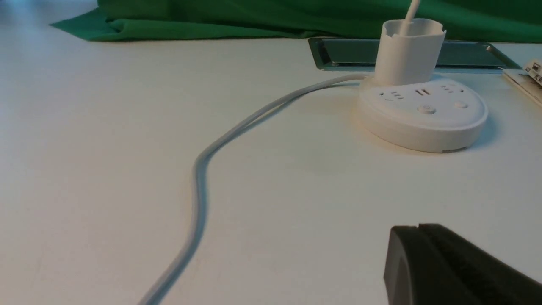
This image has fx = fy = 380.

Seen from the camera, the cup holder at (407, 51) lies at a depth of 40.5 cm.
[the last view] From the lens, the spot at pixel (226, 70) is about 52.3 cm away.
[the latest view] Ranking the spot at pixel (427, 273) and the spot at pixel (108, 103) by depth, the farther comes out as the spot at pixel (108, 103).
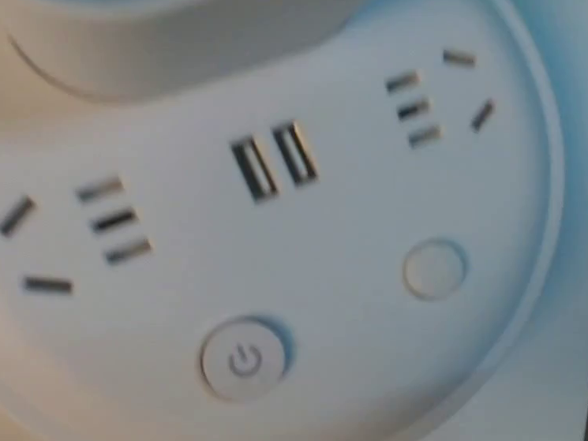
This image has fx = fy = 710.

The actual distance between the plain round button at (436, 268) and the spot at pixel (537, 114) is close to 5.5 cm.
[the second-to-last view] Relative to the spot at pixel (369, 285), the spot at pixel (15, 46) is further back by 29.5 cm.
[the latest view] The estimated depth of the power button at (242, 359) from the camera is 13.6 cm.
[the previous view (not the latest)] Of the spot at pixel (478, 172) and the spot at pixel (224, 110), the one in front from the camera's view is the spot at pixel (478, 172).
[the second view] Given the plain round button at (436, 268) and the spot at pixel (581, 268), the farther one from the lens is the spot at pixel (581, 268).
